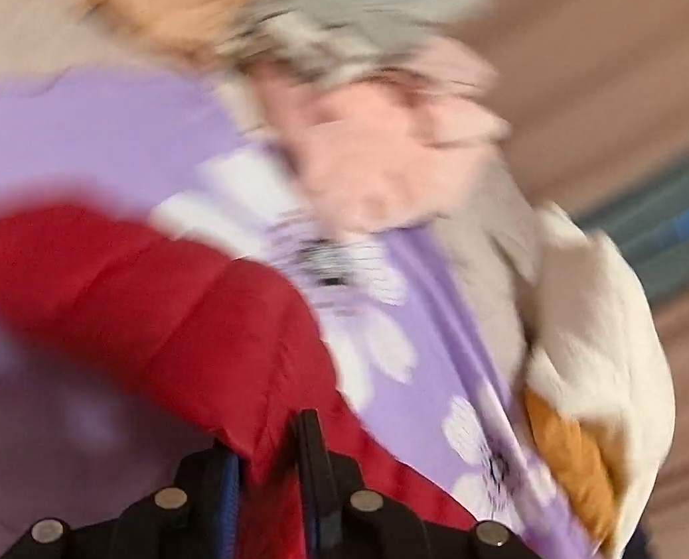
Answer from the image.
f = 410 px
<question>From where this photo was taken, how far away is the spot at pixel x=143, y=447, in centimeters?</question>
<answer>Estimated at 16.9 cm.</answer>
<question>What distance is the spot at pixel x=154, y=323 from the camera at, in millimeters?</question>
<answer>Roughly 121 mm from the viewpoint.</answer>
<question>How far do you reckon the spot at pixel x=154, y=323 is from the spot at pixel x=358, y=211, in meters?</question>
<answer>Just about 0.253 m.</answer>
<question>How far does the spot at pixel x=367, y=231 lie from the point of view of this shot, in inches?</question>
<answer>It's about 14.6 in away.</answer>
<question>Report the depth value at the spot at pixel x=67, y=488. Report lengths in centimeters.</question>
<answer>Somewhere near 13.2 cm.</answer>
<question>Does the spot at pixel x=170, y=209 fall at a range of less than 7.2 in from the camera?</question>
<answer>no</answer>
